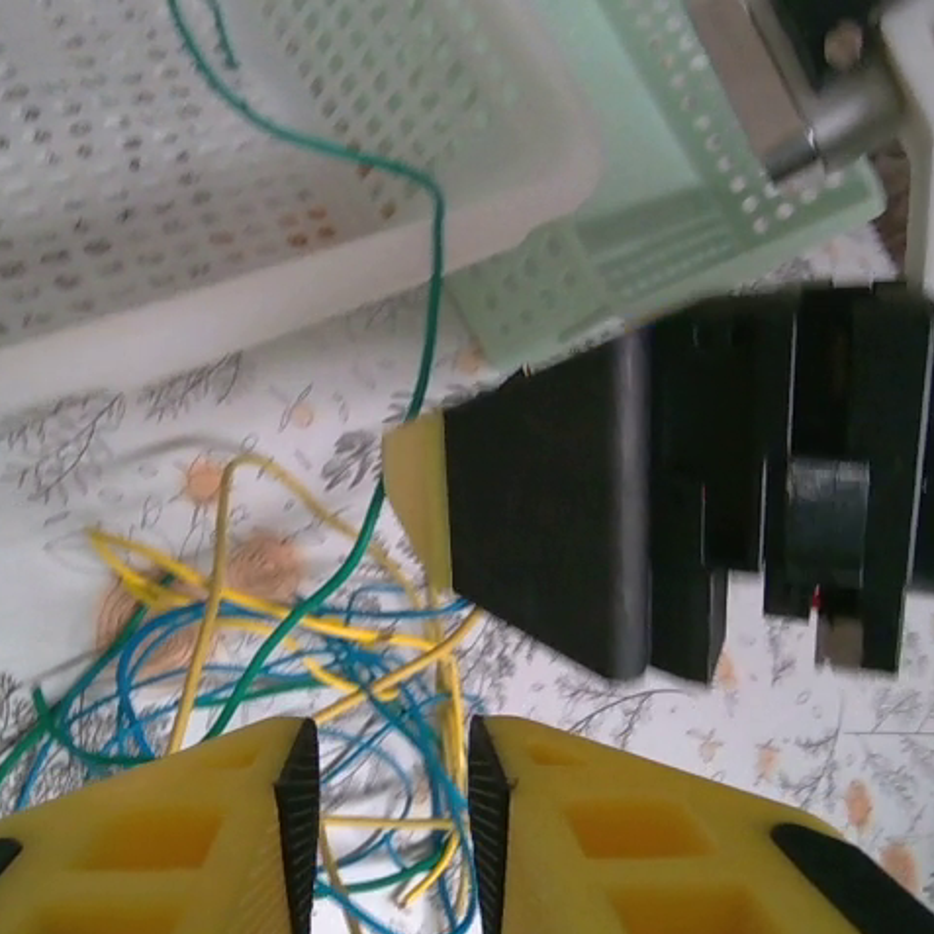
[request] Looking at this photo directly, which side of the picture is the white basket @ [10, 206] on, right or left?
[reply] left
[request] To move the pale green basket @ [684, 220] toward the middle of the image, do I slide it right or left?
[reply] left
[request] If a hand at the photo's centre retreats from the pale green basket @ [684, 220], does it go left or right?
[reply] left
